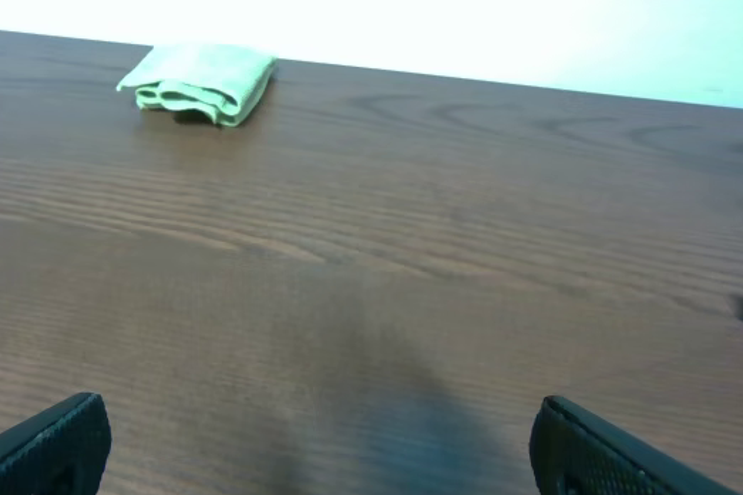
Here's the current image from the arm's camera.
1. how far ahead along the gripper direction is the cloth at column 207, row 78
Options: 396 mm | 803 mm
396 mm
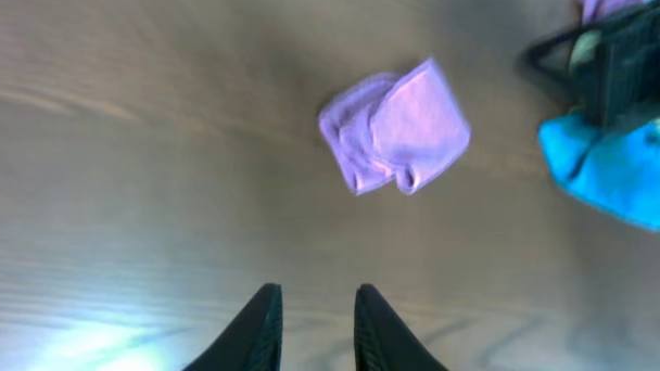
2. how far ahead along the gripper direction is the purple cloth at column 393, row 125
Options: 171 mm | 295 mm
295 mm
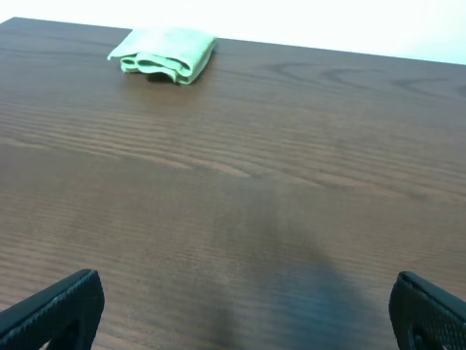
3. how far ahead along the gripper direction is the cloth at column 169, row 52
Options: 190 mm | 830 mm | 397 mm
397 mm
